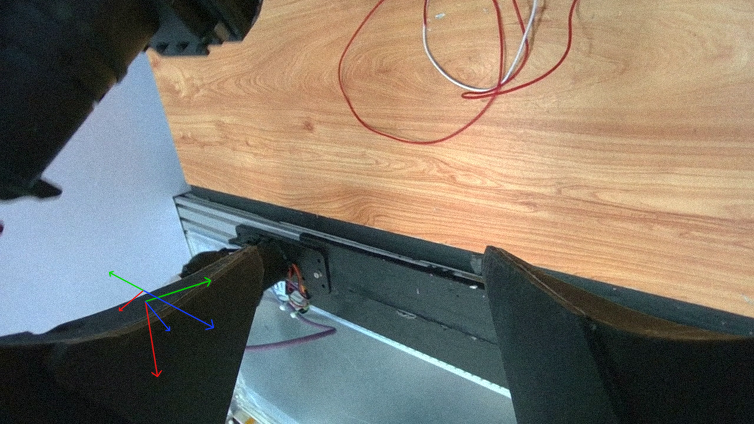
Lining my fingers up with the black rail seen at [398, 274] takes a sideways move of 0.031 m to the right.
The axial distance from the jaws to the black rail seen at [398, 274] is 0.144 m.
